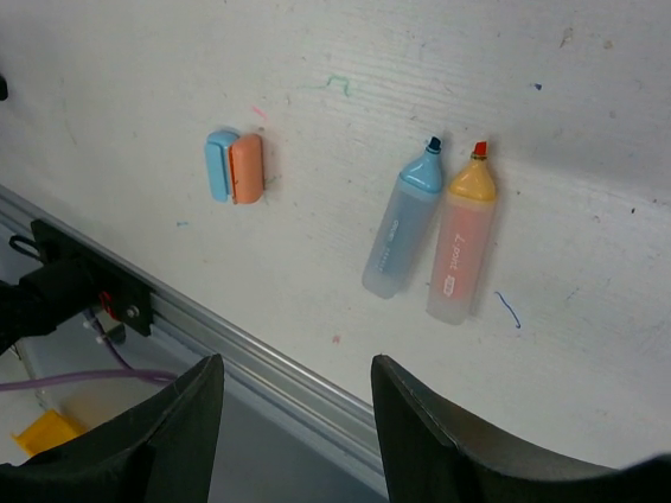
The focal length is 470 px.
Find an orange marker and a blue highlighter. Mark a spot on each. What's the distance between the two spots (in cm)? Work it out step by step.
Orange marker: at (472, 195), depth ~ 22.1 cm
Blue highlighter: at (419, 185), depth ~ 23.5 cm
Gap across the image ~ 2.3 cm
Depth gap = 23.5 - 22.1 = 1.4 cm
Straight-line distance = sqrt(gap across the image**2 + depth gap**2) = sqrt(2.3**2 + 1.4**2) = 2.7 cm
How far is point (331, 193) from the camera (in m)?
0.286
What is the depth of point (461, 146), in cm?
22.6
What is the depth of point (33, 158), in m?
0.499
